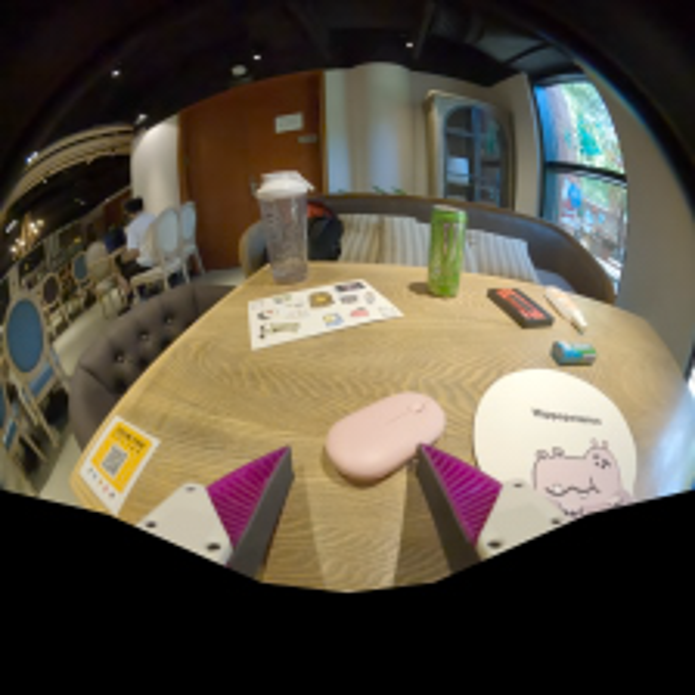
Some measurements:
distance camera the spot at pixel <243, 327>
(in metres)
0.381 m.
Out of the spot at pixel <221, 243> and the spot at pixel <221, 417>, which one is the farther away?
The spot at pixel <221, 243>.
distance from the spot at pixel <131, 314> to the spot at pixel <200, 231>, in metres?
3.159 m.
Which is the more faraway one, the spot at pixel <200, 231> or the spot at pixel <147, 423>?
The spot at pixel <200, 231>.
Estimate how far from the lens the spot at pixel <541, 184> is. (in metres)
1.535 m.
